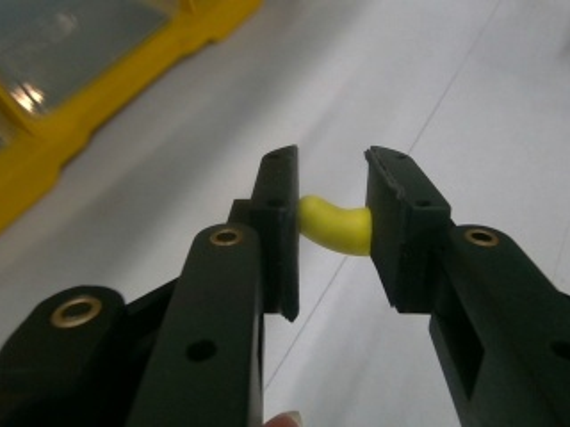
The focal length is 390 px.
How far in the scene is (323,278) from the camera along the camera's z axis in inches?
7.20

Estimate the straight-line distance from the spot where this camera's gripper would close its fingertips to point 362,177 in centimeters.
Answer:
11.2

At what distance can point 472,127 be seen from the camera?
233 mm

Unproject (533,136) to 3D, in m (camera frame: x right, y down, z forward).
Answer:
(0.153, -0.048, 0.229)

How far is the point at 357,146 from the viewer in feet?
0.74

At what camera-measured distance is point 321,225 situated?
0.308 ft

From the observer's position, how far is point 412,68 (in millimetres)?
260

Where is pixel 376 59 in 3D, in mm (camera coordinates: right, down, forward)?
(64, -107, 264)

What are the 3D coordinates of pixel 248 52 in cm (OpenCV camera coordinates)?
(-2.5, -11.1, 26.7)

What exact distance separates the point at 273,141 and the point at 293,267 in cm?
14.9

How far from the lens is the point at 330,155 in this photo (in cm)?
22.1

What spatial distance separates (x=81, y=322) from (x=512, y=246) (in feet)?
0.26

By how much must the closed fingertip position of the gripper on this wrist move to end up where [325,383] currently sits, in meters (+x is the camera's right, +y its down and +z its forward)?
(0.006, 0.075, 0.052)

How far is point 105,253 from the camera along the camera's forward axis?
191 millimetres

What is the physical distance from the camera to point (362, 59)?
264mm

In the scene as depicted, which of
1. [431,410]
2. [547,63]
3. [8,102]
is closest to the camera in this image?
[431,410]

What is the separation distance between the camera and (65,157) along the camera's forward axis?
0.21m

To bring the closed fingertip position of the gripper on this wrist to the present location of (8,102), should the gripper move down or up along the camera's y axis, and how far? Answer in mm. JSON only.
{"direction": "up", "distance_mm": 46}

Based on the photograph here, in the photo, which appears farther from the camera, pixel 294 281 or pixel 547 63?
pixel 547 63

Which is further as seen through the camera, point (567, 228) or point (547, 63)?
point (547, 63)

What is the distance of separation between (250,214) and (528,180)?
0.20 metres

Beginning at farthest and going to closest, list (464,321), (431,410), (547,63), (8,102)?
1. (547,63)
2. (8,102)
3. (431,410)
4. (464,321)

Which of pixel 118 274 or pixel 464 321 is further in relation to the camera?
pixel 118 274

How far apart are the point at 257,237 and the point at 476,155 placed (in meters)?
0.19

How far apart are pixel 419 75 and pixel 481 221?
11.4cm

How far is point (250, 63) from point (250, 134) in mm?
63

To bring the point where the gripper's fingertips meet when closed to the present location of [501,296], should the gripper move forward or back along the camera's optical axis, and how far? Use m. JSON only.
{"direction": "back", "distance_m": 0.047}
